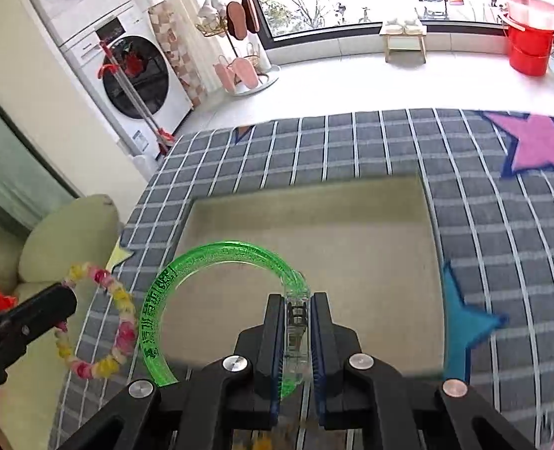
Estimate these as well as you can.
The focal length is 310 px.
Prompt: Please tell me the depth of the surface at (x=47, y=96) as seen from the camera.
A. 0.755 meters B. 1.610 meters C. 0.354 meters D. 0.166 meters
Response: A

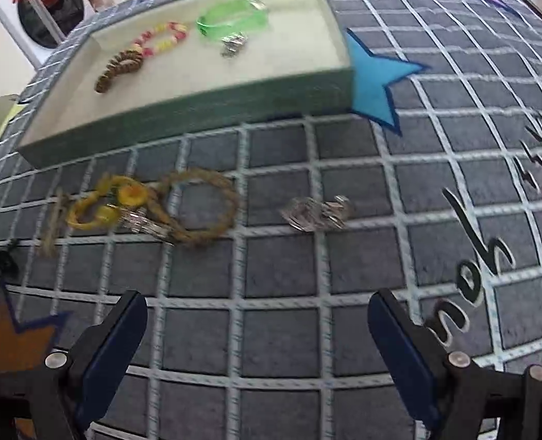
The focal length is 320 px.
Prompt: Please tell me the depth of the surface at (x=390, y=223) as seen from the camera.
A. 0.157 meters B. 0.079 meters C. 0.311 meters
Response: A

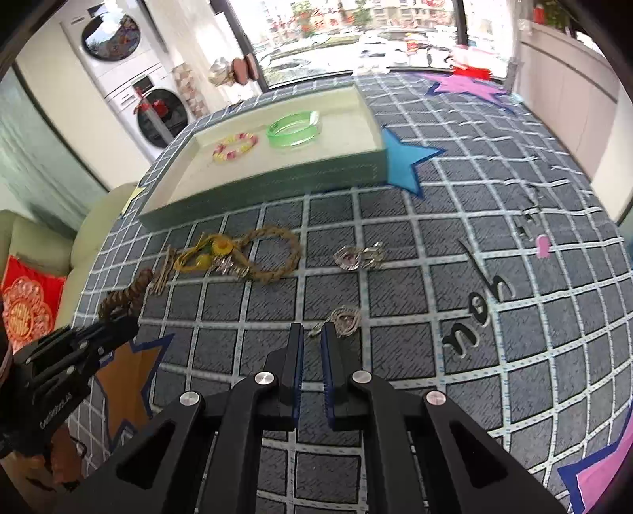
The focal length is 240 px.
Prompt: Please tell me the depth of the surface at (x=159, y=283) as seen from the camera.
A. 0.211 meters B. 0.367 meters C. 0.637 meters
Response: A

